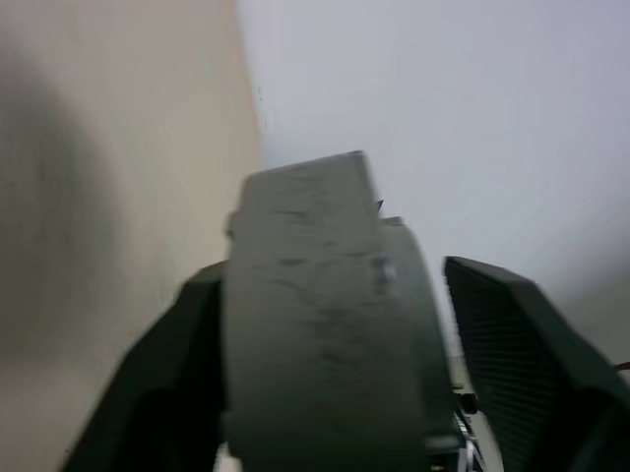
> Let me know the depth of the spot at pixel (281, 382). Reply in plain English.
The depth of the spot at pixel (281, 382) is 6.4 centimeters.
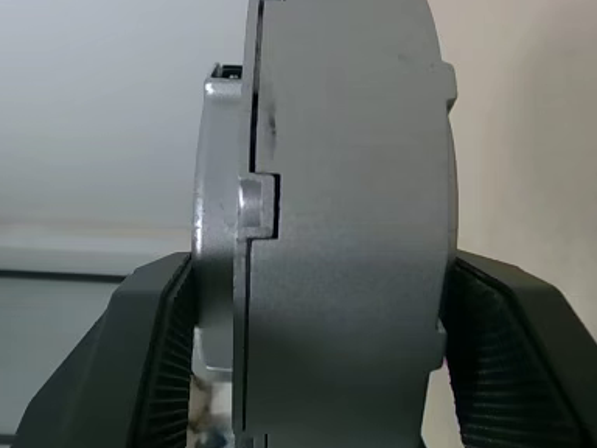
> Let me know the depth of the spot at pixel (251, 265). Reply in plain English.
The depth of the spot at pixel (251, 265) is 8.2 centimeters.
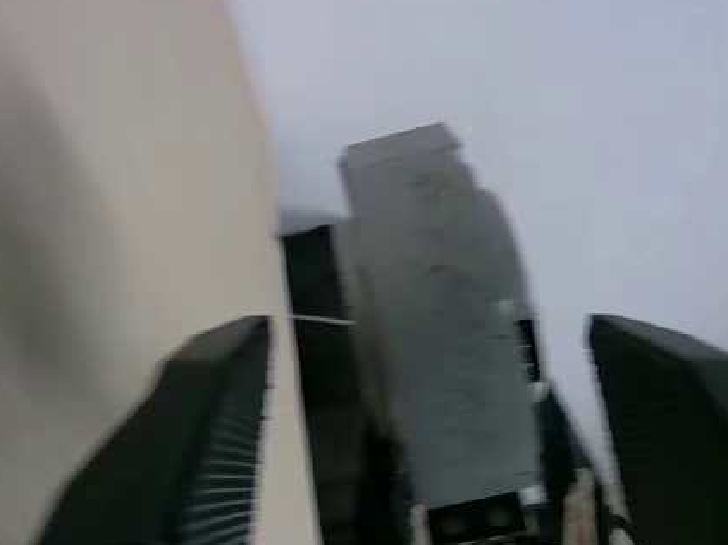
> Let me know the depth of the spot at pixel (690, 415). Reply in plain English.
The depth of the spot at pixel (690, 415) is 7.2 centimeters.
